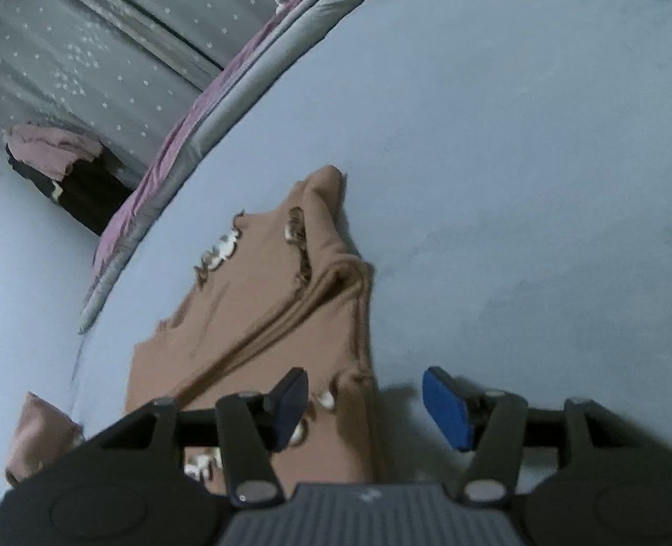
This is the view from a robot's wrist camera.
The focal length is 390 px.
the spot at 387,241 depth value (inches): 9.3
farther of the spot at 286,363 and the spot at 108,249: spot at 108,249
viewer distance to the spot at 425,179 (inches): 9.4
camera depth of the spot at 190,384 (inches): 12.2
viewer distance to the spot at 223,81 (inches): 34.3
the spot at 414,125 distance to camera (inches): 11.1
